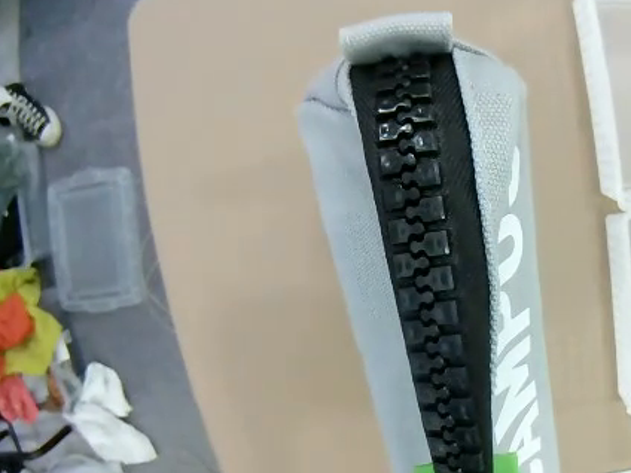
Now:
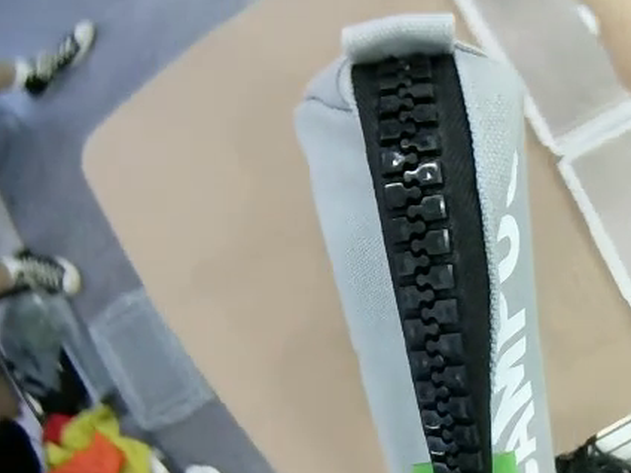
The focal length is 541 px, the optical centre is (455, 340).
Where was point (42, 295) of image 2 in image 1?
[17, 135]
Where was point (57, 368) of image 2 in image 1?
[3, 213]
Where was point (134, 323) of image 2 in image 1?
[95, 199]
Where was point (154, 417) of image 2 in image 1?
[76, 299]
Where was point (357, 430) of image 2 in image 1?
[302, 399]
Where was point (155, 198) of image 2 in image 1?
[191, 77]
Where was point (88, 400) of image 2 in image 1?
[20, 258]
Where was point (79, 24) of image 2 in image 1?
out of view
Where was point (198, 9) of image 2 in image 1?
out of view
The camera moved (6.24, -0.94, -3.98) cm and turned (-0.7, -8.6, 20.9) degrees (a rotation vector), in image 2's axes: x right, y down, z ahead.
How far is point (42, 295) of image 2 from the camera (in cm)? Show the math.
In image 1: (17, 135)
Lens distortion: too large to triangulate
Depth by eye ≈ 125.3 cm
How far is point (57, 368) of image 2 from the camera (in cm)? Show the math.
In image 1: (3, 213)
Lens distortion: too large to triangulate
Depth by eye ≈ 128.5 cm
